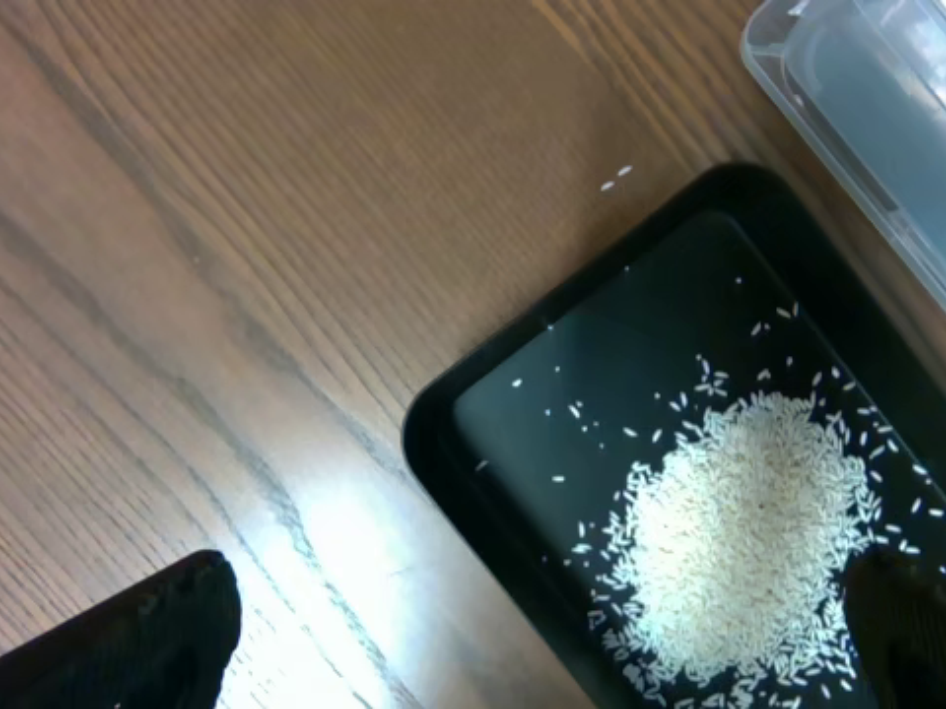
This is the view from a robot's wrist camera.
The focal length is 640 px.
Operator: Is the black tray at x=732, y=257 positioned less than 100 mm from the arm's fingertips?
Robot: no
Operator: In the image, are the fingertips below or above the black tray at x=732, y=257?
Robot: below
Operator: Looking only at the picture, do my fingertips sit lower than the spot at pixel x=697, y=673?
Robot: no
